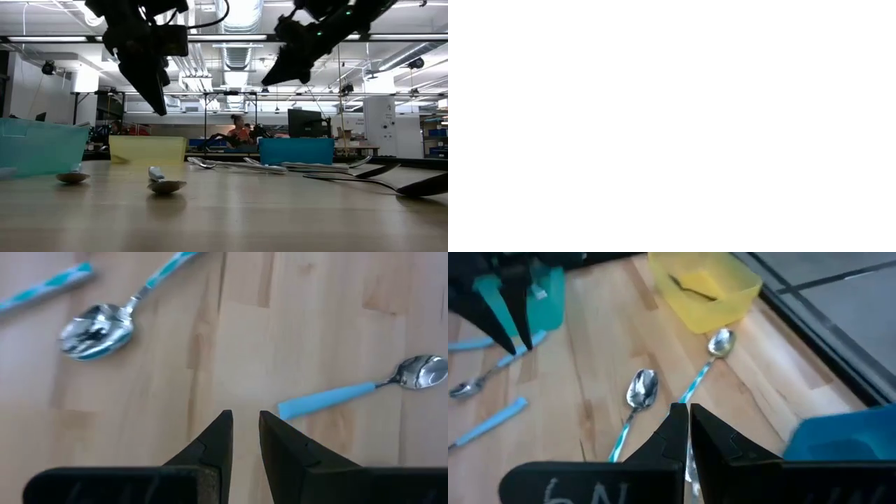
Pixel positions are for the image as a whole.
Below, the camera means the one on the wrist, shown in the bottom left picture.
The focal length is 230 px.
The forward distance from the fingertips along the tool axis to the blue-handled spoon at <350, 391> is 8.4 cm.
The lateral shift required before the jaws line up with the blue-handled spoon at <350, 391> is 9.7 cm to the right.
